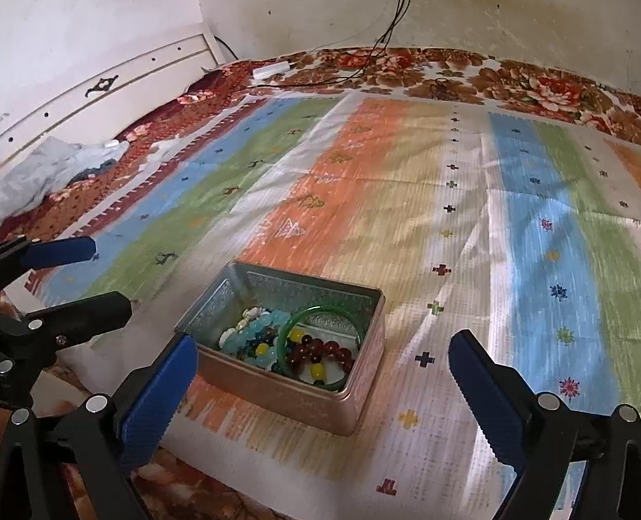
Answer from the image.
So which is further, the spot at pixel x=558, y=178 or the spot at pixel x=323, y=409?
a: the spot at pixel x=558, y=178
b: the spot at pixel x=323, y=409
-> a
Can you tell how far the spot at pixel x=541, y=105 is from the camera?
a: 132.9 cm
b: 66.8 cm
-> b
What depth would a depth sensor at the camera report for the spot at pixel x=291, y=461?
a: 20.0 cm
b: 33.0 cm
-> a
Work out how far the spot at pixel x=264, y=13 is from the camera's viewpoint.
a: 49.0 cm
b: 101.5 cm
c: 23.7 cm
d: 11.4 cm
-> b
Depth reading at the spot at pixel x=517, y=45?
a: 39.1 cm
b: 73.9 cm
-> b
